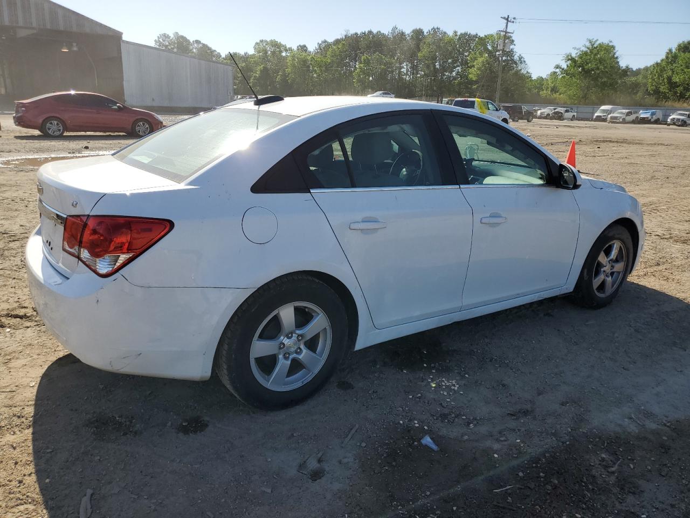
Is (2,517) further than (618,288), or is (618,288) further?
(618,288)

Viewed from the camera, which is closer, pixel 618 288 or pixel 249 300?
pixel 249 300

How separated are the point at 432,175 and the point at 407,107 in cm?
45

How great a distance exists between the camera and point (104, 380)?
126 inches

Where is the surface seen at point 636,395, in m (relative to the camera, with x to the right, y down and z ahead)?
(1.79, 0.84, 3.28)

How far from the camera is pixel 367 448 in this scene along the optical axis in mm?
2695

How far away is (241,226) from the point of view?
100 inches

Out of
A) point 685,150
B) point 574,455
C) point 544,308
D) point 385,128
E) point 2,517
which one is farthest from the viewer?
point 685,150

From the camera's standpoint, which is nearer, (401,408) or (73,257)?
(73,257)

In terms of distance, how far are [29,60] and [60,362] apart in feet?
143

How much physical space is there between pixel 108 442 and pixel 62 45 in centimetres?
4286

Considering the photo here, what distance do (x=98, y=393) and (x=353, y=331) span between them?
151 centimetres

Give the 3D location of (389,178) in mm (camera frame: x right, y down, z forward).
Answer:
(265, -477, 3176)

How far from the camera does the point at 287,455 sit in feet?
8.63

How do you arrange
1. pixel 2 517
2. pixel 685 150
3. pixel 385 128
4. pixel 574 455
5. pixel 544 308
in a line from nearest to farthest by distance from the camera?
pixel 2 517 < pixel 574 455 < pixel 385 128 < pixel 544 308 < pixel 685 150

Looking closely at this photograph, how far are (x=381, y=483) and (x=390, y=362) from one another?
3.84 feet

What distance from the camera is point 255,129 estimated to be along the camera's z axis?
2979 mm

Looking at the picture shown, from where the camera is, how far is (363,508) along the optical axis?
7.52 feet

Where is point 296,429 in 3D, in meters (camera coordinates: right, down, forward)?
(-0.26, 0.90, 2.83)

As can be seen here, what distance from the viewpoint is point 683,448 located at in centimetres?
278

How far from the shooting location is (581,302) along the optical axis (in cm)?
452

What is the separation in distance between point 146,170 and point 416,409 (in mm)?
1999

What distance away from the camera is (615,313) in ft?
14.8
